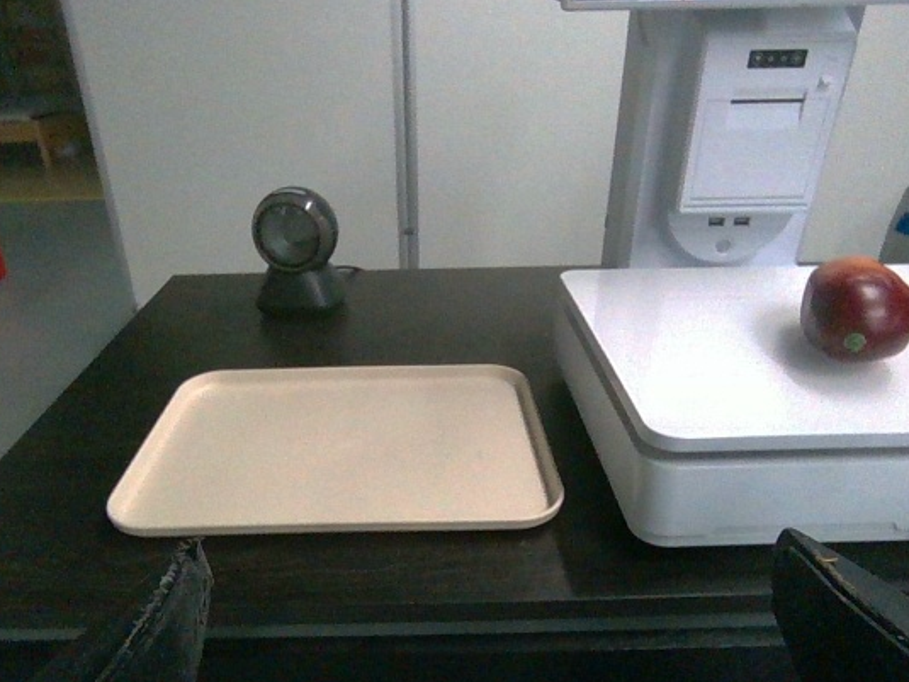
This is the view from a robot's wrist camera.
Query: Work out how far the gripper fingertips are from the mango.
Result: 15.7 inches.
